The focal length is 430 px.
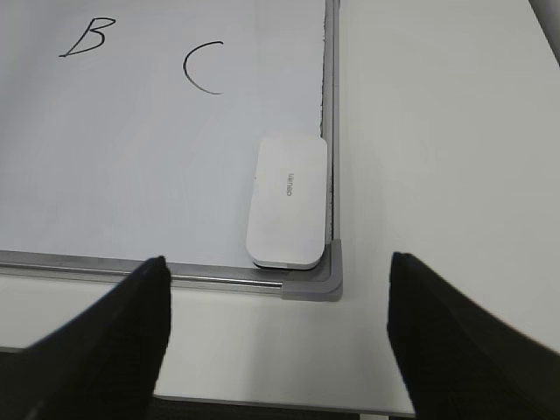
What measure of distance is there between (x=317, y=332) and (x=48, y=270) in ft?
0.71

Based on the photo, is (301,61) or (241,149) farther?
(301,61)

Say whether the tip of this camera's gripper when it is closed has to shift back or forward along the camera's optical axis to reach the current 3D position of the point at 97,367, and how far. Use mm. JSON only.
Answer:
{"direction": "back", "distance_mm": 45}

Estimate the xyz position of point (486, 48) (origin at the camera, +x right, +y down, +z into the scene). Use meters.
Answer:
(0.240, -0.171, 0.507)

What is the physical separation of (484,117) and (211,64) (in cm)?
30.0

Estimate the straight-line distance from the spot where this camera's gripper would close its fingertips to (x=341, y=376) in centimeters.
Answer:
20.9

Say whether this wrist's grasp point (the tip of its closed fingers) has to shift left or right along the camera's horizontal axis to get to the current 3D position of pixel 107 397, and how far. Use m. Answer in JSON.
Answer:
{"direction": "left", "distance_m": 0.031}

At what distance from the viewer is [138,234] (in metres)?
0.36

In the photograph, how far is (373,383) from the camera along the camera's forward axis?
297 mm

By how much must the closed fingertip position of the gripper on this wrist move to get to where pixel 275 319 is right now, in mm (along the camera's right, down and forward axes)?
(-4, 69, 201)

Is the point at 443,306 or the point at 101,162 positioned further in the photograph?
the point at 101,162

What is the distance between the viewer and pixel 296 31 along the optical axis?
0.53 meters

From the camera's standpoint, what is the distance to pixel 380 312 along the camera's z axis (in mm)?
325

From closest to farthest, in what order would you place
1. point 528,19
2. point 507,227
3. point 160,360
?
1. point 160,360
2. point 507,227
3. point 528,19

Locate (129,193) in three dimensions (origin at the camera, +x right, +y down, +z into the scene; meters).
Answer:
(-0.136, 0.000, 0.386)

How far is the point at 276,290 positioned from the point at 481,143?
25.1 cm

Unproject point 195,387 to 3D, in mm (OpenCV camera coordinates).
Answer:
(-59, 132, 295)

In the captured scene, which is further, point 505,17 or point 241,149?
point 505,17

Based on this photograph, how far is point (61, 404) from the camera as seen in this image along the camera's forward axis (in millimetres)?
63

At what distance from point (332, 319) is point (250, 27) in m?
0.37

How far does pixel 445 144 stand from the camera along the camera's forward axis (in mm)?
422

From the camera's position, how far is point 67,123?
17.17 inches

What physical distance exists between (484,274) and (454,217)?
0.05 m

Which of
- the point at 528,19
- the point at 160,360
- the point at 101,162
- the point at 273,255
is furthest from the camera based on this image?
the point at 528,19

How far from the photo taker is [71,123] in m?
0.44

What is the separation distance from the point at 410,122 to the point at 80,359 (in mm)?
414

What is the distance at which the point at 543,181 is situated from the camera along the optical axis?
39.4 cm
